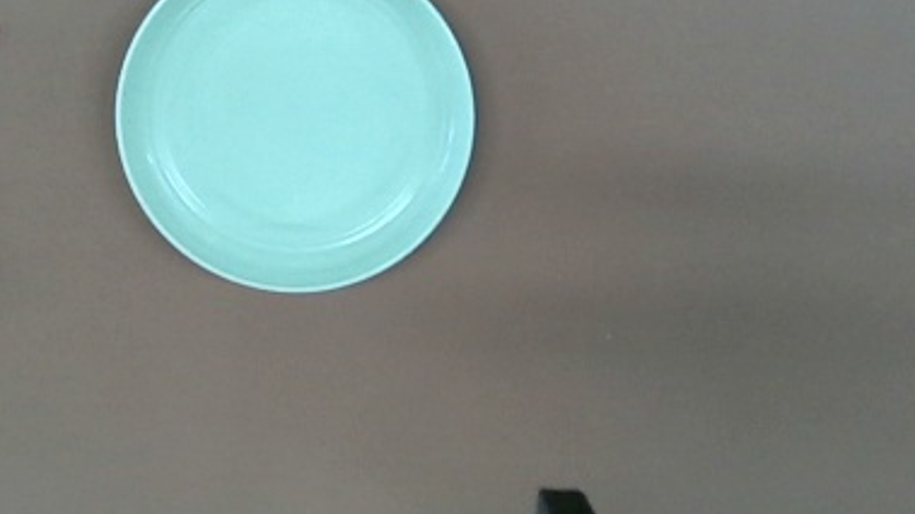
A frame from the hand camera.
Operator: The distance from the gripper fingertips to the blue plate at pixel (295, 107) is what? Answer in cm.
Robot: About 38.4 cm from the blue plate at pixel (295, 107).
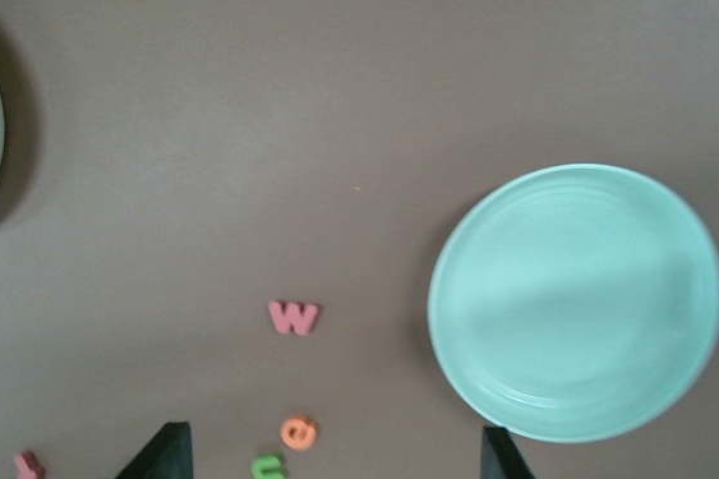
Operator: The distance from the gripper fingertips to the blue plate at pixel (576, 305) is what? Answer in cm.
Robot: About 25.0 cm from the blue plate at pixel (576, 305).
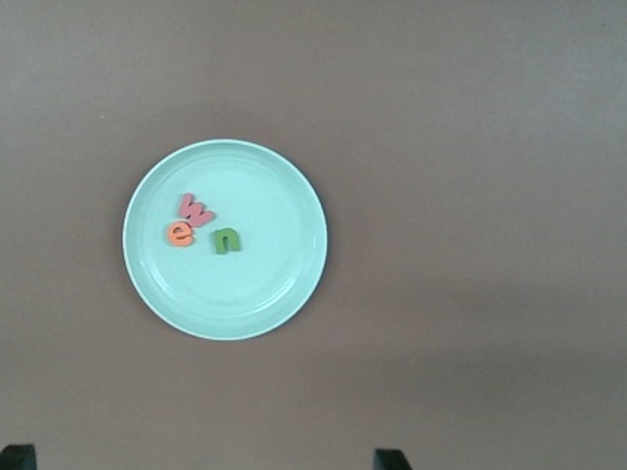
Operator: The distance from the gripper fingertips to the blue plate at pixel (232, 294) is what? Answer in cm.
Robot: About 42.3 cm from the blue plate at pixel (232, 294).
